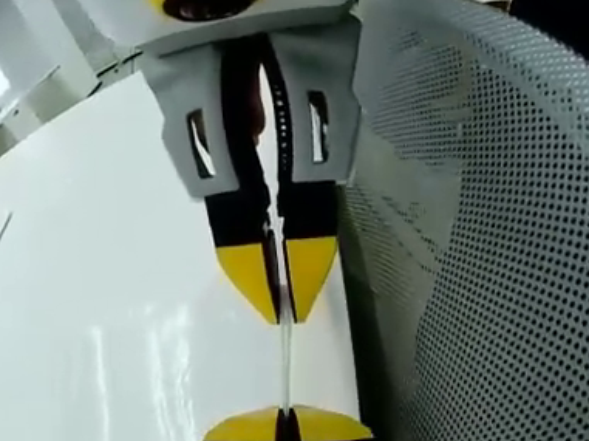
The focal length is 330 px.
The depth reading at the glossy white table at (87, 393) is 197 millimeters.
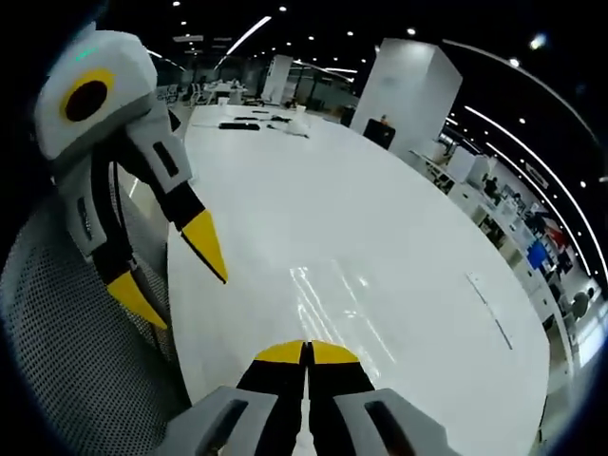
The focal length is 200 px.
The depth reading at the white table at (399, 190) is 637 millimeters.
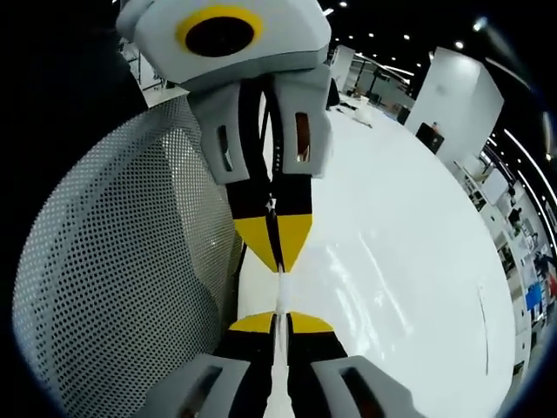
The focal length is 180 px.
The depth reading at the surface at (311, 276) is 204 millimeters.
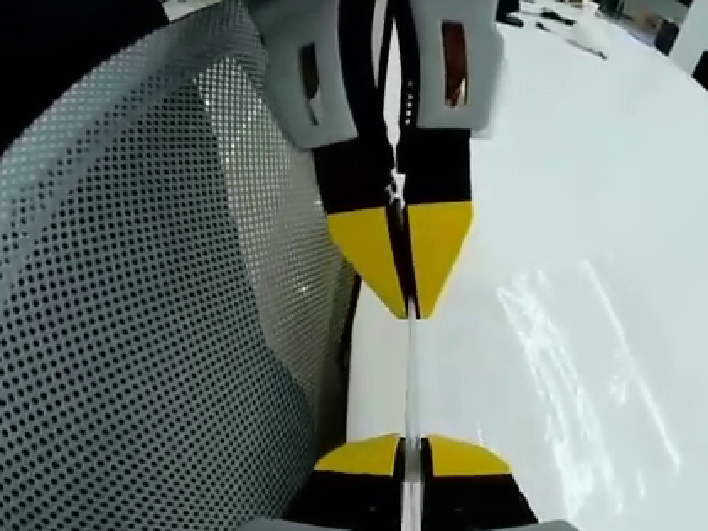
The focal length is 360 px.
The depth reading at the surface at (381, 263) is 128 millimeters.
